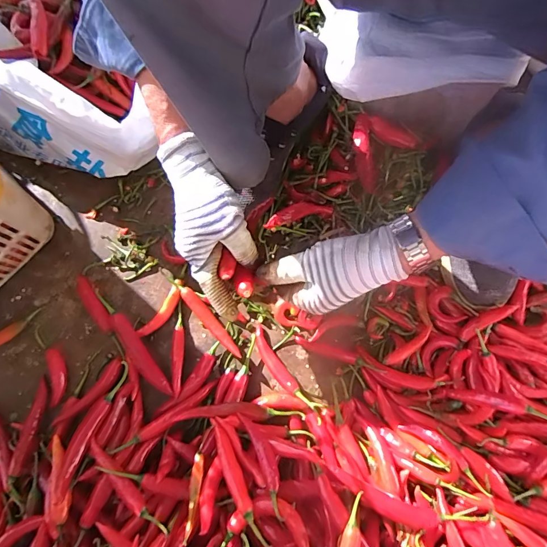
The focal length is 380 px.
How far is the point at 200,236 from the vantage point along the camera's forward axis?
0.364 meters

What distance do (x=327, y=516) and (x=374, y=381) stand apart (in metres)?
0.167

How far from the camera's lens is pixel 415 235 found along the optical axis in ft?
1.088

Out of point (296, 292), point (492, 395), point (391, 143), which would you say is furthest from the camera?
point (391, 143)

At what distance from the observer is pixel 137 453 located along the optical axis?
447 mm

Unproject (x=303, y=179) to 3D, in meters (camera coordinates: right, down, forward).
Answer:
(0.041, -0.129, 0.534)

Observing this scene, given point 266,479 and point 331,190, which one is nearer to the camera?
point 266,479

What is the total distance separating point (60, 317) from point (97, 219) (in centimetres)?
14.7

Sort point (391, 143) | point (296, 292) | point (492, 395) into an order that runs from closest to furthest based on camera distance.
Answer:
point (296, 292) → point (492, 395) → point (391, 143)

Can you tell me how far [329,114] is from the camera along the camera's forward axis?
0.512 meters

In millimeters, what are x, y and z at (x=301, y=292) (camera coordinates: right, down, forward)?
(28, 19, 388)

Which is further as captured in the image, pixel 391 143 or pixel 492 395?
pixel 391 143

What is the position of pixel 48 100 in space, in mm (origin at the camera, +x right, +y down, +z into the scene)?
(-253, -194, 432)

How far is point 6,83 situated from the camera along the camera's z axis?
0.424 metres

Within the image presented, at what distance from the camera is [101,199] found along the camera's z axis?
56.5cm

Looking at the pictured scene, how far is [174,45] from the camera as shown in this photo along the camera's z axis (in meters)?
0.266

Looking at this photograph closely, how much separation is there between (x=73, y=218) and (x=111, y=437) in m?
0.315

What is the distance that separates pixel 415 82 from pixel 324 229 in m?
0.205

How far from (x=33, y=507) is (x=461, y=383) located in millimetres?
535

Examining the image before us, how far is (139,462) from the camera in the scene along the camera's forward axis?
0.444 m

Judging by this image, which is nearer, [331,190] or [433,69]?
[433,69]

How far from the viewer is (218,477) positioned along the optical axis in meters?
0.426

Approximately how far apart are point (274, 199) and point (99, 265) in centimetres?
26.4
